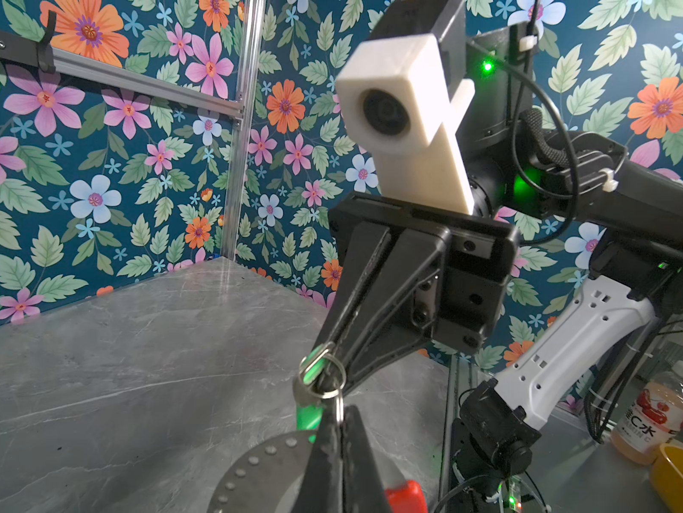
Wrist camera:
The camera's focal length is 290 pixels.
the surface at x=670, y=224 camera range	10.5 inches
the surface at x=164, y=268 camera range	29.5 inches
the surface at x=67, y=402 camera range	15.3 inches
